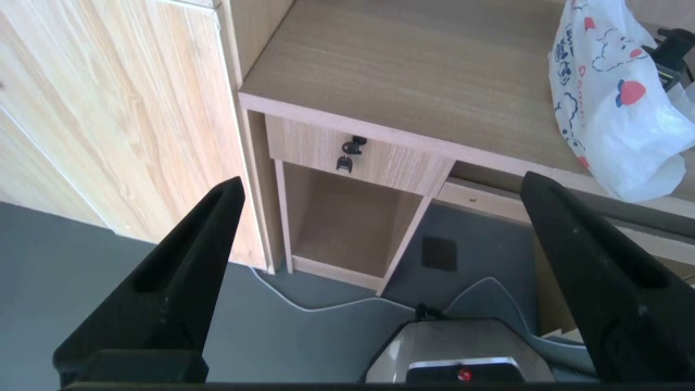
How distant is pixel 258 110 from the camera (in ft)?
1.66

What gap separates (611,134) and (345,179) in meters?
0.81

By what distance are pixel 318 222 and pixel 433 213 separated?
453 millimetres

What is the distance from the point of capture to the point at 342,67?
539 mm

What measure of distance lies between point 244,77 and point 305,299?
2.409ft

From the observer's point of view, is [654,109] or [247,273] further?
[247,273]

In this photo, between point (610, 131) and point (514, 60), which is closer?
point (610, 131)

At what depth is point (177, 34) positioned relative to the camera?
43.7 centimetres

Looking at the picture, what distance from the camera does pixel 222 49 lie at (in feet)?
1.44

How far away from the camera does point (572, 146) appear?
48.3 cm

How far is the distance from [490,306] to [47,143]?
1.21m

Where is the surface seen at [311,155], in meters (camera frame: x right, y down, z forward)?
(-0.059, -0.079, 0.573)

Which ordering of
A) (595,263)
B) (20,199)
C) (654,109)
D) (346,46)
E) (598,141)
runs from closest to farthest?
(595,263), (654,109), (598,141), (346,46), (20,199)

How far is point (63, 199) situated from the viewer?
36.73 inches

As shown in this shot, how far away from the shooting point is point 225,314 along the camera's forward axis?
102.7 cm

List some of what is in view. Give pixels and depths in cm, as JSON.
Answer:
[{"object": "keyed drawer", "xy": [348, 152], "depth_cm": 52.5}]

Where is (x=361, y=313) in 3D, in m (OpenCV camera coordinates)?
(0.039, 0.322, 1.060)

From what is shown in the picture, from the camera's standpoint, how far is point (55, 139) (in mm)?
702
